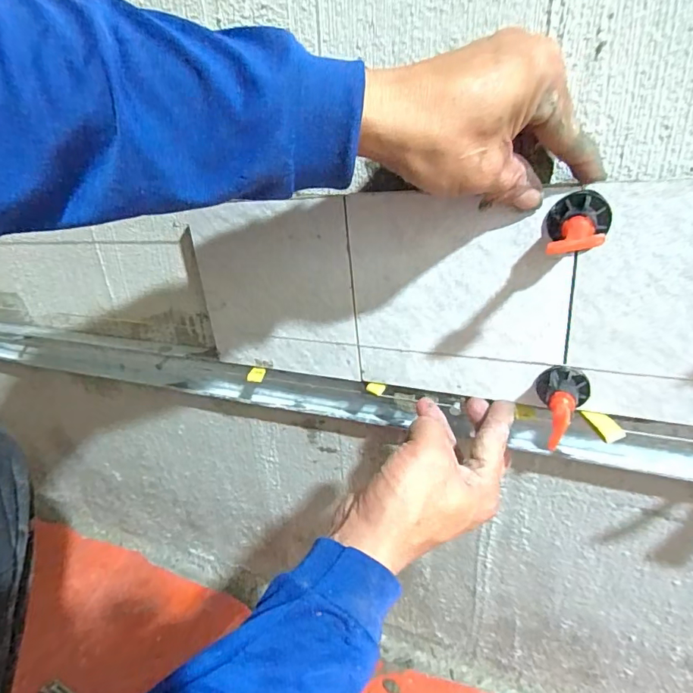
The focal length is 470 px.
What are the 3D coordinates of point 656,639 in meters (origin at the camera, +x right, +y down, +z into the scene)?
(0.268, 0.253, 0.410)

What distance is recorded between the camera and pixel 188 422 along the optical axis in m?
0.568

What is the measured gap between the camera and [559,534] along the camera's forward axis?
1.329ft

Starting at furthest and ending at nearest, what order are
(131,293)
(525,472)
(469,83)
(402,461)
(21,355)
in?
(21,355), (131,293), (525,472), (402,461), (469,83)

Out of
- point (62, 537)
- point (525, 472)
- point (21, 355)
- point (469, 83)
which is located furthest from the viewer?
point (62, 537)

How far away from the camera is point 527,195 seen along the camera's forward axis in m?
0.269

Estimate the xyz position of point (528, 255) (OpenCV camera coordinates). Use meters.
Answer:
(0.113, -0.057, 0.293)

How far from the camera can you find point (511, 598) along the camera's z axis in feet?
1.522

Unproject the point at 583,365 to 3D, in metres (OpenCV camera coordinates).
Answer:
(0.153, 0.013, 0.307)

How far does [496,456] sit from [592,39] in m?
0.241

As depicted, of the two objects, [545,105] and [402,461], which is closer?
[545,105]

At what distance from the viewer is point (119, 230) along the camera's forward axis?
48.0cm

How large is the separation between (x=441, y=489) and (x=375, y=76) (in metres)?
0.212

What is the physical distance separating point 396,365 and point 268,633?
0.662 feet

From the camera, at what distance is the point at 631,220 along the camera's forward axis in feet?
0.860

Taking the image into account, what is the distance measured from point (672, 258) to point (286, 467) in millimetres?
404

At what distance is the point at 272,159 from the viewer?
0.217m

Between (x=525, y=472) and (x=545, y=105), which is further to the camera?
(x=525, y=472)

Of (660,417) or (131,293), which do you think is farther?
(131,293)

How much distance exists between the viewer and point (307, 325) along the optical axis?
0.393 meters

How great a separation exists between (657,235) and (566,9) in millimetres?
130

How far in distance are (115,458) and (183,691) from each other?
0.524m

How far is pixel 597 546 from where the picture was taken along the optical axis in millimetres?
394
